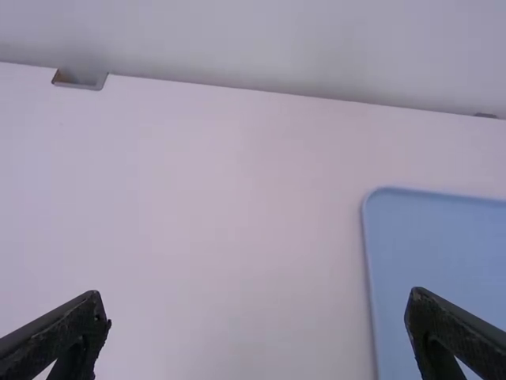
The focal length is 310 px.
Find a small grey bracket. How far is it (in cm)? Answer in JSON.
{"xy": [64, 78], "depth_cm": 41.0}
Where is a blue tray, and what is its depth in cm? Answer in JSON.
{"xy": [439, 243], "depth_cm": 33.5}
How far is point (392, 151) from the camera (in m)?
0.394
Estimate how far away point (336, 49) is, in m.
0.385
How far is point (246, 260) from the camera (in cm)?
30.8
